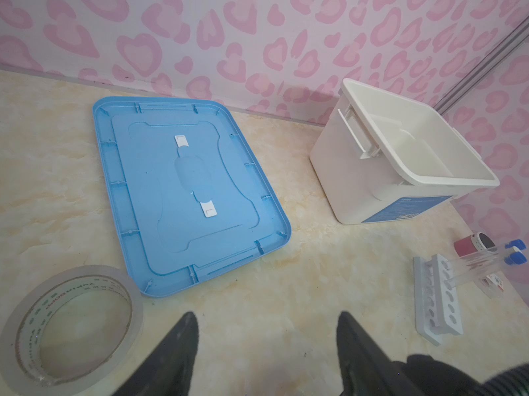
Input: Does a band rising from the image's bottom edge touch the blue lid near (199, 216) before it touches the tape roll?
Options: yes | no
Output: no
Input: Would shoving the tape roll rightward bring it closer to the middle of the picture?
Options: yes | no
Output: yes
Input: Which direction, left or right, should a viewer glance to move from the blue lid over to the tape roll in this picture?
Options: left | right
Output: left
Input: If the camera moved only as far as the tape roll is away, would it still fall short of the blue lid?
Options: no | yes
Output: yes
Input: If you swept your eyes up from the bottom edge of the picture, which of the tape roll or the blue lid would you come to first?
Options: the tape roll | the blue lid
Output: the tape roll
